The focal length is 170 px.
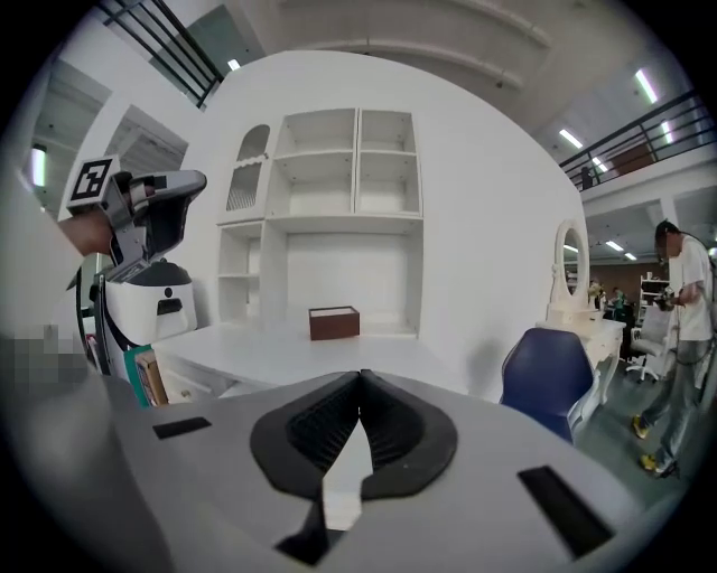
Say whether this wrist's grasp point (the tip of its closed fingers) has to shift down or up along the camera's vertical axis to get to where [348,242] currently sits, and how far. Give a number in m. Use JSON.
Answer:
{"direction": "up", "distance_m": 0.296}

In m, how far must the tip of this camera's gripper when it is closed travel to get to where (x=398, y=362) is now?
0.435

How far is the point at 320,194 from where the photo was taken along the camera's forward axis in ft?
2.864

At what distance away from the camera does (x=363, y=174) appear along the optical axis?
80.0cm

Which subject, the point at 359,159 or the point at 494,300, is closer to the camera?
the point at 359,159

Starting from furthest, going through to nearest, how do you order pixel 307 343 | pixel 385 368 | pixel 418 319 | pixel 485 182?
1. pixel 485 182
2. pixel 418 319
3. pixel 307 343
4. pixel 385 368

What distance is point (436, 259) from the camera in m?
0.869

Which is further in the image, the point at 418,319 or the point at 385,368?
the point at 418,319

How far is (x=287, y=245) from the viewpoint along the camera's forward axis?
0.893 metres

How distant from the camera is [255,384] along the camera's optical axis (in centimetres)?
32.5

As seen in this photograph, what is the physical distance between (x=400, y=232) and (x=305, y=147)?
2.627ft

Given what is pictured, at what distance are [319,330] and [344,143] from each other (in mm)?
1058

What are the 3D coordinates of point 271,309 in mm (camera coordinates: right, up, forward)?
(-423, -106, 752)

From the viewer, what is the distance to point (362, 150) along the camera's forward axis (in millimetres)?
634

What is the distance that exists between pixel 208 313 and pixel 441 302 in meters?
1.492

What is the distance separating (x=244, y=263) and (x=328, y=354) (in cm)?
76.6

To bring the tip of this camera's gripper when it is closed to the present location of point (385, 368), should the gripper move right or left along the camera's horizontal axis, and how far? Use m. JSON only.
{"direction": "right", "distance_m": 0.079}

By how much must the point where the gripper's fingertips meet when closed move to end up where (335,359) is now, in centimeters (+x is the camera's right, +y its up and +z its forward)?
(-6.7, -16.7, 38.0)

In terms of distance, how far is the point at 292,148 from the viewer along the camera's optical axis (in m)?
0.797

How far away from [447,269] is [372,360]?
0.669m

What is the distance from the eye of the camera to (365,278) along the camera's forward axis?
89.8 centimetres

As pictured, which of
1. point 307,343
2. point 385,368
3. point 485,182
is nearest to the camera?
point 385,368

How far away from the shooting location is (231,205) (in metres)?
0.650

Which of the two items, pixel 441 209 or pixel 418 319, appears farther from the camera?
pixel 441 209

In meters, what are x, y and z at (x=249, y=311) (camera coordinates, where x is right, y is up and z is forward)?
(-0.670, -0.148, 0.912)

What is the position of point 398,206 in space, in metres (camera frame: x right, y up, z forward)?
(0.210, 0.446, 0.868)

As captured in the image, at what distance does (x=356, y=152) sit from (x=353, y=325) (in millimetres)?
738
